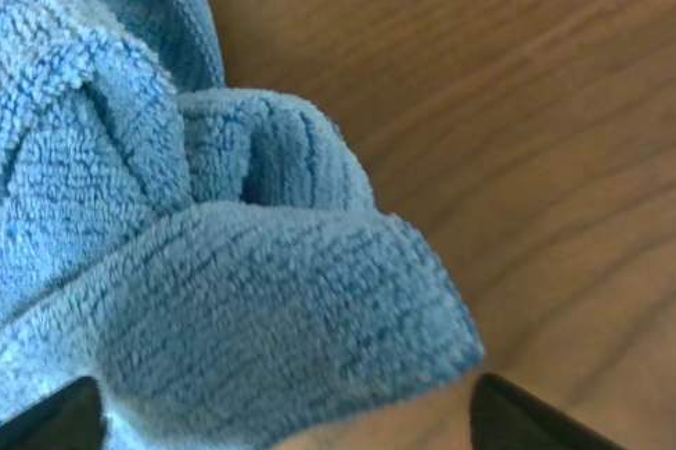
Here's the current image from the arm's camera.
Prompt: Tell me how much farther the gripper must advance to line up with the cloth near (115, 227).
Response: 2.7cm

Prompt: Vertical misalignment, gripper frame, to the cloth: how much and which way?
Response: 3.1cm up

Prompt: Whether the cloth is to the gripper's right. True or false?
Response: false

